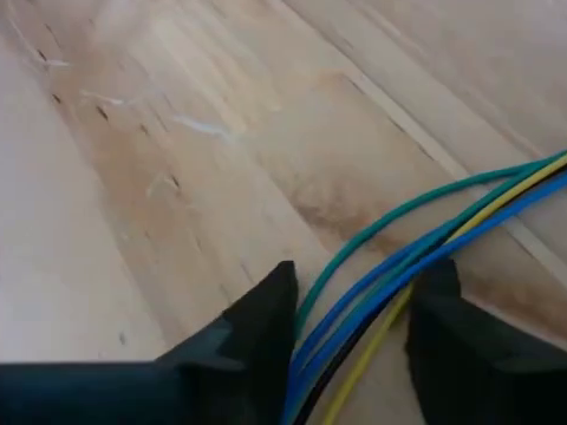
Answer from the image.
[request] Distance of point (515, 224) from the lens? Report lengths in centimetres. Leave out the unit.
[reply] 9.4
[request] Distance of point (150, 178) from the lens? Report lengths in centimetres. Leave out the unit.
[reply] 11.8
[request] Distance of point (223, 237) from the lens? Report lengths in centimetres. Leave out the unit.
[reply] 10.4
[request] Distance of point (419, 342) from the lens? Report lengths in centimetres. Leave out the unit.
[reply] 8.2
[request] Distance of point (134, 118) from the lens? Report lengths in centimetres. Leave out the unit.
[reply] 12.7
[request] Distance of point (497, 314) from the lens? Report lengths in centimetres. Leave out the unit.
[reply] 8.8
